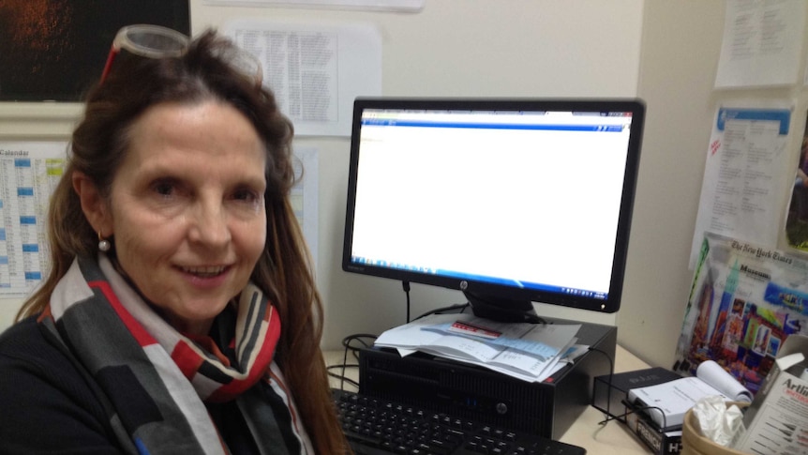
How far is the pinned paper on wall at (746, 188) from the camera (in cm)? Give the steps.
Endpoints: (789, 109), (690, 268)
True size ≈ 35.2 cm
Size in pixels = √((789 − 690)² + (268 − 109)²) = 187 px
Focal length ≈ 600 px
Depth = focal length × true size / size in pixels = 600 × 35.2 / 187 = 112.9 cm
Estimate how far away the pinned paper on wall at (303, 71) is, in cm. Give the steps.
Endpoints: (224, 31), (379, 31)
True size ≈ 34.6 cm
Size in pixels = 379 − 224 = 155 px
Depth = focal length × true size / size in pixels = 600 × 34.6 / 155 = 133.9 cm
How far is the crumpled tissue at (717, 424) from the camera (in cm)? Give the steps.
Endpoints: (694, 404), (738, 432)
True size ≈ 7.3 cm
Size in pixels = √((738 − 694)² + (432 − 404)²) = 52 px
Depth = focal length × true size / size in pixels = 600 × 7.3 / 52 = 84.2 cm
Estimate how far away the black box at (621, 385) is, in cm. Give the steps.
Endpoints: (592, 392), (681, 377)
True size ≈ 17.5 cm
Size in pixels = √((681 − 592)² + (392 − 377)²) = 90 px
Depth = focal length × true size / size in pixels = 600 × 17.5 / 90 = 116.7 cm
